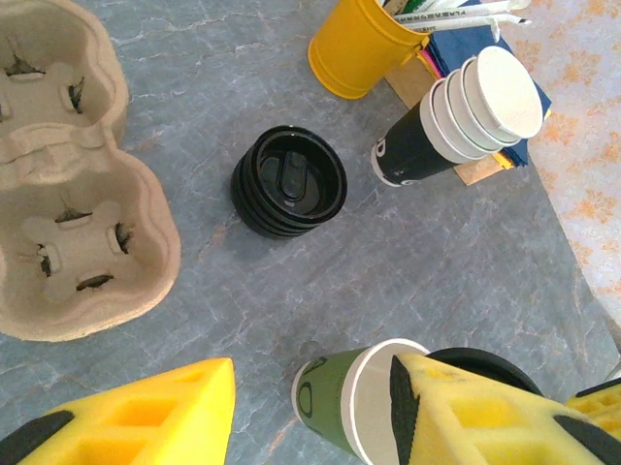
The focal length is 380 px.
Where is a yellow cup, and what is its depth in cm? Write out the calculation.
Location: (359, 44)
Endpoints: (324, 23), (389, 70)
Apparent span = sqrt((389 - 324)^2 + (70 - 23)^2) = 80 px
True span ≈ 8.7 cm
Depth = focal length * true span / apparent span = 380 * 8.7 / 80 = 41.3 cm
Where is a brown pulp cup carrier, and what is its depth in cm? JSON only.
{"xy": [91, 244], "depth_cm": 25.3}
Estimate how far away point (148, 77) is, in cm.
34.8
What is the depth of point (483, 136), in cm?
33.0
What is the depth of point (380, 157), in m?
0.433
